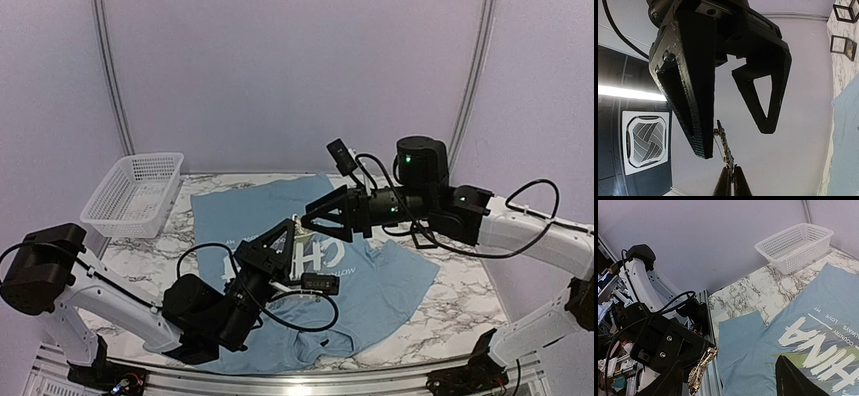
How distant is the brooch at column 701, row 367 from the gripper fingertips in metres? Leave out the unit.
0.021

